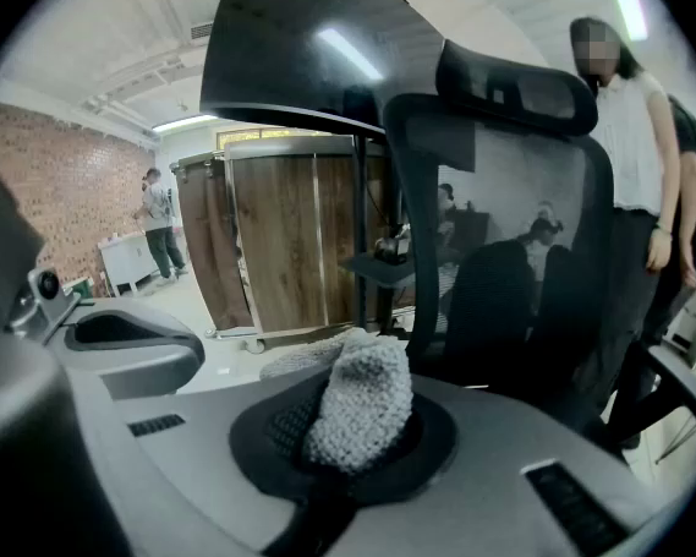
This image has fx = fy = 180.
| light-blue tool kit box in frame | no |
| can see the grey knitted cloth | yes |
